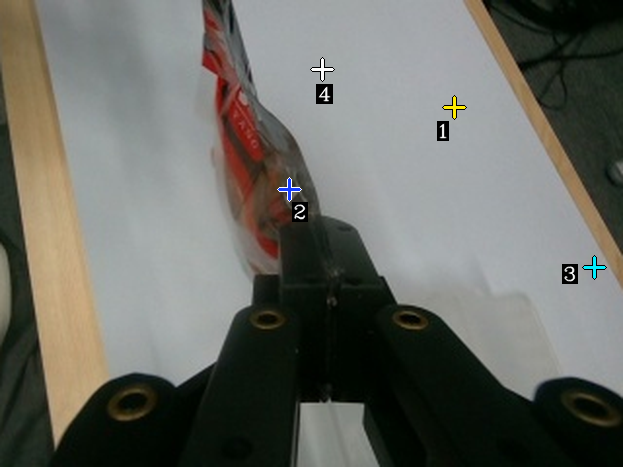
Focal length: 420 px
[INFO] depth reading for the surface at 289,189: 133 mm
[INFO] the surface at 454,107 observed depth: 491 mm
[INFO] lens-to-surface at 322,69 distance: 469 mm
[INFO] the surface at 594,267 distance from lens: 463 mm
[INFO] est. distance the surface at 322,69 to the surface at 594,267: 354 mm
